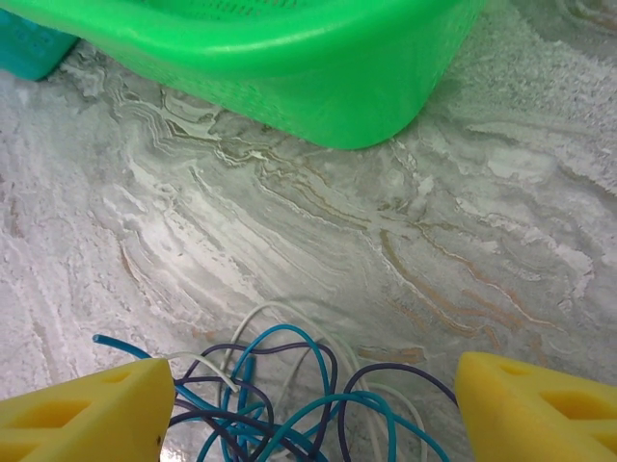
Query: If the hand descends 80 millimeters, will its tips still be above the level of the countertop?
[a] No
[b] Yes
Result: a
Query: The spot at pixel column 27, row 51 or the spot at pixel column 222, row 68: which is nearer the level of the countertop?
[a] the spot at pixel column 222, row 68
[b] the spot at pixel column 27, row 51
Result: b
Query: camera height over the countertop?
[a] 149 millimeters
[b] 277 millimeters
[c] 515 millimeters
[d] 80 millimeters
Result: a
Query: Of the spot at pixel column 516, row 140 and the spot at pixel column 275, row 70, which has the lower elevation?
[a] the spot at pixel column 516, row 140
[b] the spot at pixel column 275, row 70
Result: a
